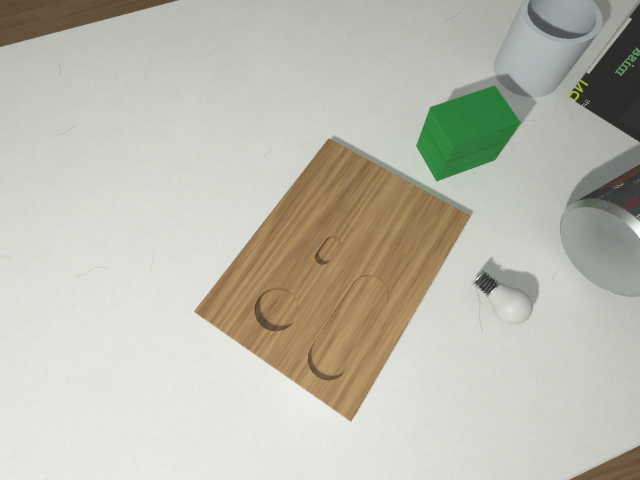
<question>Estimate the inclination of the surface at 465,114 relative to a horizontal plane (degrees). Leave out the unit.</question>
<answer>0</answer>
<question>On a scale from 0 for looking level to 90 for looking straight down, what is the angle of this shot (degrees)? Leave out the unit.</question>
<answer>68</answer>
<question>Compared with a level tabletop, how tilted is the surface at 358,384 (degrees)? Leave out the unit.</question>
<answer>0</answer>
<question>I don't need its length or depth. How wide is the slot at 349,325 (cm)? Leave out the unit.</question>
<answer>2.8</answer>
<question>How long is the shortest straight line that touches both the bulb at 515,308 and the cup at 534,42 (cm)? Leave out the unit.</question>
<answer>18.0</answer>
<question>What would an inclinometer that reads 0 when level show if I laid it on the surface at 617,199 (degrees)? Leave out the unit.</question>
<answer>37</answer>
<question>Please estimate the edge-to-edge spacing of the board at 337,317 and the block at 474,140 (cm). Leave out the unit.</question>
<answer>1.8</answer>
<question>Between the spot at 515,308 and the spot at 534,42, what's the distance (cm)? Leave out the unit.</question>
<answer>21.2</answer>
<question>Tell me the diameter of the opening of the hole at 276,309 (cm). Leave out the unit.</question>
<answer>3.1</answer>
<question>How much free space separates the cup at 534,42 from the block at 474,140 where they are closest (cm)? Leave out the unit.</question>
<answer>5.4</answer>
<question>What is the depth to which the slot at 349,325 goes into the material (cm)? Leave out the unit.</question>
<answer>0.4</answer>
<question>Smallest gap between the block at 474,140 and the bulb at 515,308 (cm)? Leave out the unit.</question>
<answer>8.4</answer>
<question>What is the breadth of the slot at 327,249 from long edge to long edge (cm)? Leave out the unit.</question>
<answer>1.1</answer>
